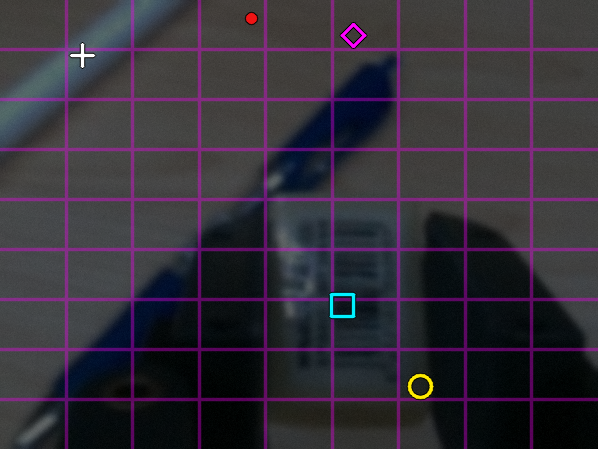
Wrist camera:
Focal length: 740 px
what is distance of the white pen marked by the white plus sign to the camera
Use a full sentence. The white pen marked by the white plus sign sits about 21.6 centimetres away.
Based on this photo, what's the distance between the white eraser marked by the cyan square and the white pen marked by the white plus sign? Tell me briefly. About 14.7 centimetres, straight-line.
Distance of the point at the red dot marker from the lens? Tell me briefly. I'd estimate 23.8 centimetres.
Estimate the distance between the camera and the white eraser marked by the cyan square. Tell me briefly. That's 10.1 centimetres.
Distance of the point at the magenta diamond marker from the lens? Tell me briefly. That's 23.3 centimetres.
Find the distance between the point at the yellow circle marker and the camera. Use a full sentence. The camera is 9.5 centimetres from the point at the yellow circle marker.
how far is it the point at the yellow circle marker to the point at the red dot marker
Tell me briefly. That's roughly 17.1 centimetres.
